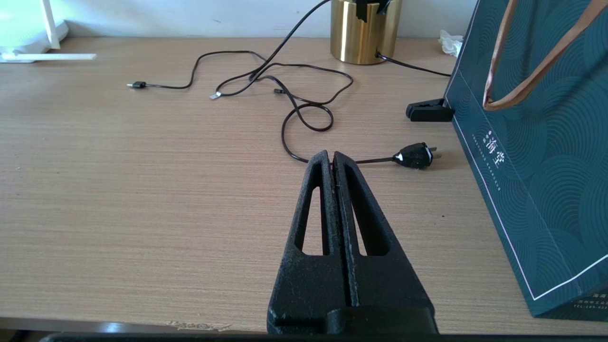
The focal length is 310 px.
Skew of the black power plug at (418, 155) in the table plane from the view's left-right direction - 13°
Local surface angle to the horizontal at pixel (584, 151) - 89°
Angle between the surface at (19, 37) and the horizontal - 5°
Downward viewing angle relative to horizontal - 48°
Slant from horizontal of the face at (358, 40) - 89°
